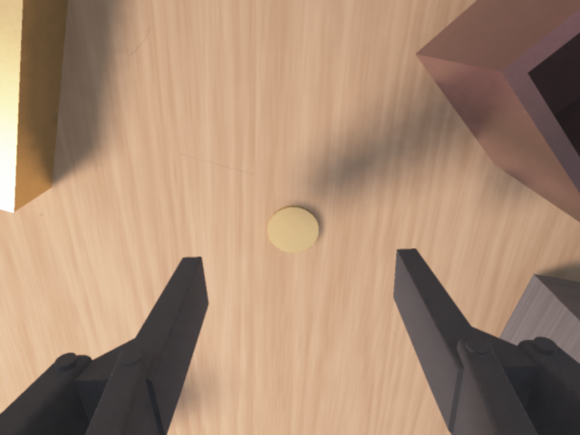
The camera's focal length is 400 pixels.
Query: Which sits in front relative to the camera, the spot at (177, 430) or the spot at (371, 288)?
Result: the spot at (371, 288)
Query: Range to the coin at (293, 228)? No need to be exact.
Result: 176 mm
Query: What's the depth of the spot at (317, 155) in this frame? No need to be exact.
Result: 163 mm
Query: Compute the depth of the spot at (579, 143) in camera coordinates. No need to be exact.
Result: 133 mm
